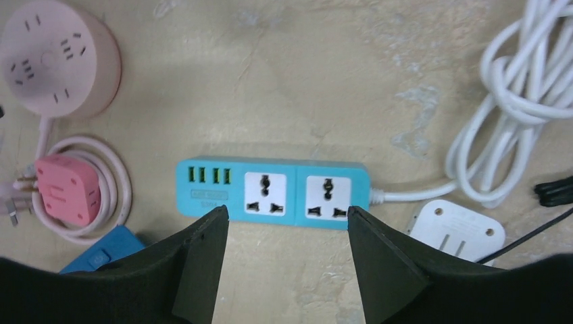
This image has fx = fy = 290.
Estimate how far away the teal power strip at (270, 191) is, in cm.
23.6
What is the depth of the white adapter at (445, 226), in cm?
21.1
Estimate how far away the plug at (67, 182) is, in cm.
27.8
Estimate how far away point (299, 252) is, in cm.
26.6
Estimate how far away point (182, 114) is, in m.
0.270
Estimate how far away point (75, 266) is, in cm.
22.3
